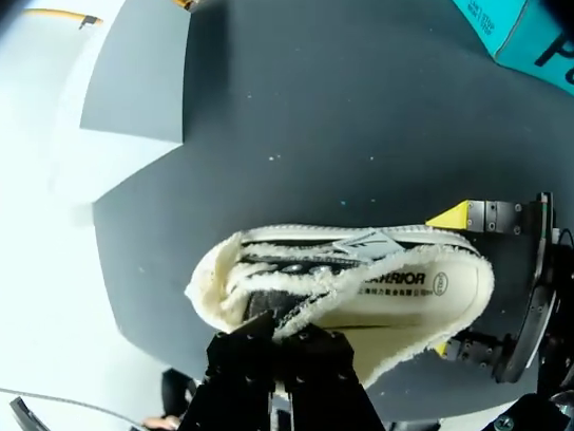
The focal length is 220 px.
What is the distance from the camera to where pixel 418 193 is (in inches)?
6.28

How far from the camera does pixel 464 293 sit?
0.115m

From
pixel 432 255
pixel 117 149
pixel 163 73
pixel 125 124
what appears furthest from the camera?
pixel 163 73

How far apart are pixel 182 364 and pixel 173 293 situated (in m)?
0.149

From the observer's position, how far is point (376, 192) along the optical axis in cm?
17.3

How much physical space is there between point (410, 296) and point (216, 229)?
0.643ft

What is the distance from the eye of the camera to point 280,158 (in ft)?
0.662

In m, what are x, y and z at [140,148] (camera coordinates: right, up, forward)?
(-0.176, 0.086, 0.221)

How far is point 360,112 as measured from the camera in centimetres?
17.2

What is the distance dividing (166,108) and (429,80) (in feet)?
0.962

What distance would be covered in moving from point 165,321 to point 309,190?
0.989ft

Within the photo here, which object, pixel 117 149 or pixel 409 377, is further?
pixel 117 149

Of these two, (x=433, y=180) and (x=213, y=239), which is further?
(x=213, y=239)

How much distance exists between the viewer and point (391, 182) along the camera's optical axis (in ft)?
0.550

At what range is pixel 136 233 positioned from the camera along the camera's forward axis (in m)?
0.296

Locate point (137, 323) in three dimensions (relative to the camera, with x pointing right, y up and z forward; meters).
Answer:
(-0.297, -0.210, 0.332)

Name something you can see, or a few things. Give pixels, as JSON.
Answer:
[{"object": "fleecy tongue", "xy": [304, 307]}]

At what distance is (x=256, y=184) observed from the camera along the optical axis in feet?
0.695
